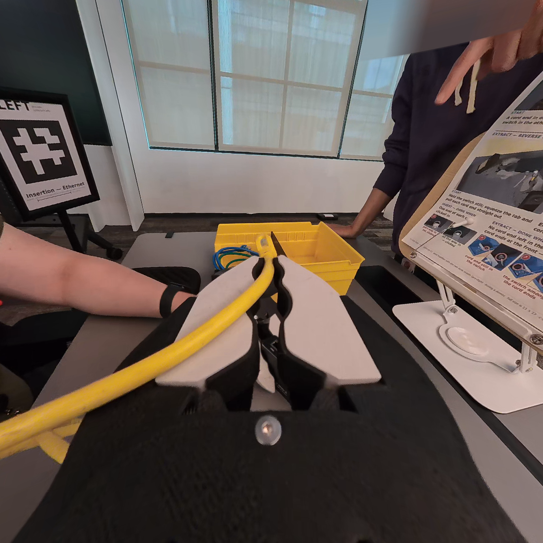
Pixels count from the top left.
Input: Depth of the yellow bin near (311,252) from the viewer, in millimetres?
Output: Around 660 millimetres.
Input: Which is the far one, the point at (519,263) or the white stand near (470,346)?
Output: The white stand near (470,346) is more distant.
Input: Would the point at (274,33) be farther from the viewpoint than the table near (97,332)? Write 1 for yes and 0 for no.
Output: 1
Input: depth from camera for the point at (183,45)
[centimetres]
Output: Somewhere near 213.1 centimetres.
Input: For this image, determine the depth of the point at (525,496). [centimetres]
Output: I'd say 24.5 centimetres.
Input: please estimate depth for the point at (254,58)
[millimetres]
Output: It's about 2299 millimetres away.
